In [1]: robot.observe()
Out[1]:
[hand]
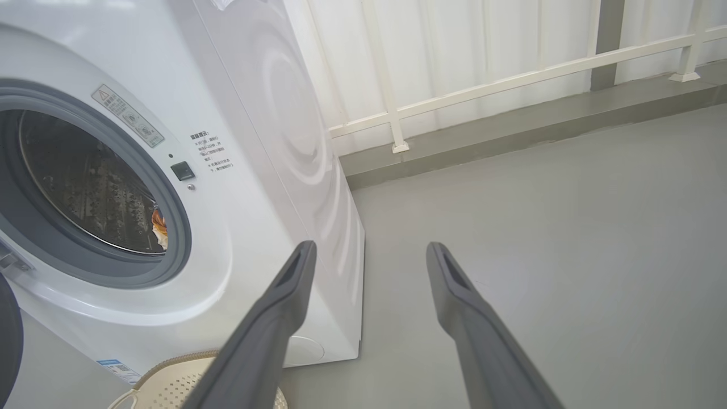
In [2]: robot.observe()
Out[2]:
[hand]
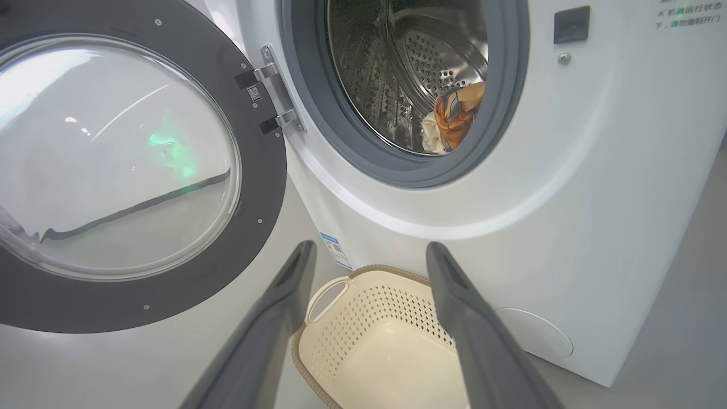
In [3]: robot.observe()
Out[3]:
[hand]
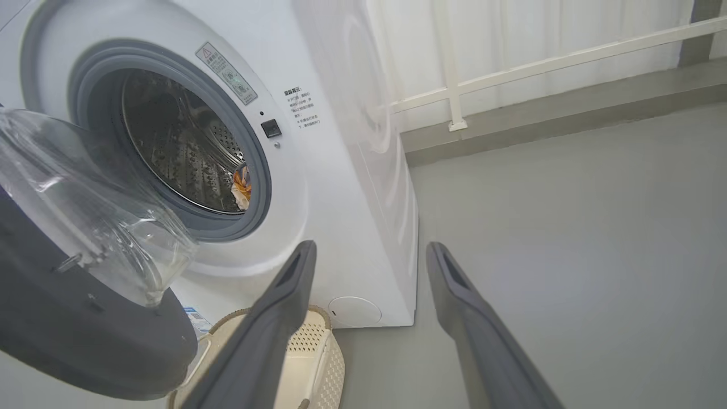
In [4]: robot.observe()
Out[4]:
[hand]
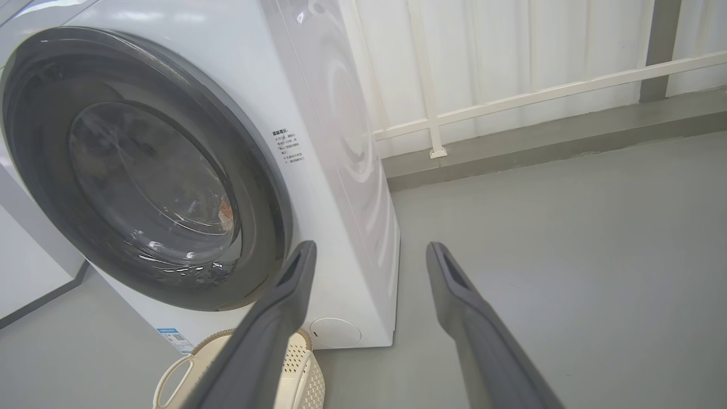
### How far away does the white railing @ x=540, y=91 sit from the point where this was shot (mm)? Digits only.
1093

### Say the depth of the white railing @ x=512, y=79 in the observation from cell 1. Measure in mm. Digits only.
1083

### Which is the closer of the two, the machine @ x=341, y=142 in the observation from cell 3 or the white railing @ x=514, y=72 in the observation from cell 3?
machine

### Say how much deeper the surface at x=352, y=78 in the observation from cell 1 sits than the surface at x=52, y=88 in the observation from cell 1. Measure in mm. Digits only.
834

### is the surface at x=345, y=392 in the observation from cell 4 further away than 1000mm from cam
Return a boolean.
False

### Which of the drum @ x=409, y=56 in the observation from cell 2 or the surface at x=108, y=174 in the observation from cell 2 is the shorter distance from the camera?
surface at x=108, y=174 in the observation from cell 2

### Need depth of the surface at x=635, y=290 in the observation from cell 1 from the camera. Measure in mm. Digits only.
506

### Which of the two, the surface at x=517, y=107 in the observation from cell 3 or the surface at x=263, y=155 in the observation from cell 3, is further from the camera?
surface at x=517, y=107 in the observation from cell 3

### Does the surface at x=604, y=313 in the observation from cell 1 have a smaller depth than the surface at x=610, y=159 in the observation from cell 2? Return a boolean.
False

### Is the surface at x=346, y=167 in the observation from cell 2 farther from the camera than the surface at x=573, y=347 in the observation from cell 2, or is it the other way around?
surface at x=346, y=167 in the observation from cell 2

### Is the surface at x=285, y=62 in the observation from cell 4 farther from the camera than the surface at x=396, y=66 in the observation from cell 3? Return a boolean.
False

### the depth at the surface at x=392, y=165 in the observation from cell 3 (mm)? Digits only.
599

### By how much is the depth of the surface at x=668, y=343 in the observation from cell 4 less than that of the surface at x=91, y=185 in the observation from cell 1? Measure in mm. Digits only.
186

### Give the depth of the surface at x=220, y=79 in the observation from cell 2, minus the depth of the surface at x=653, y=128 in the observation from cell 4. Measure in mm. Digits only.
-531

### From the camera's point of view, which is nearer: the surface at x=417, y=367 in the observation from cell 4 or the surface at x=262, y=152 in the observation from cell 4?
surface at x=262, y=152 in the observation from cell 4

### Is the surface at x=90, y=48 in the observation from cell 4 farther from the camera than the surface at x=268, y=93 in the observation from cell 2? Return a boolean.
False

